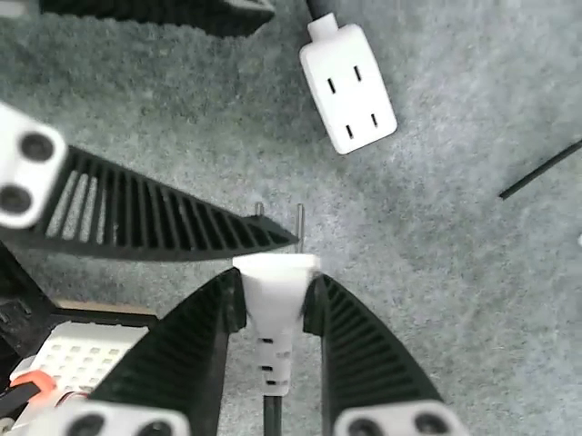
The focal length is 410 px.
Prompt: please estimate depth for the white plug at pixel [272, 292]
Response: Depth: 0.114m.

Prompt: How far away does the white outlet socket at pixel [350, 87] sit from the point where this was shot?
Response: Estimated at 0.175m.

Prompt: Tell me how wide the white outlet socket at pixel [350, 87] is.
Response: 0.030m or so.

Prompt: What's your best estimate of how long the white outlet socket at pixel [350, 87] is?
Response: Maybe 0.056m.

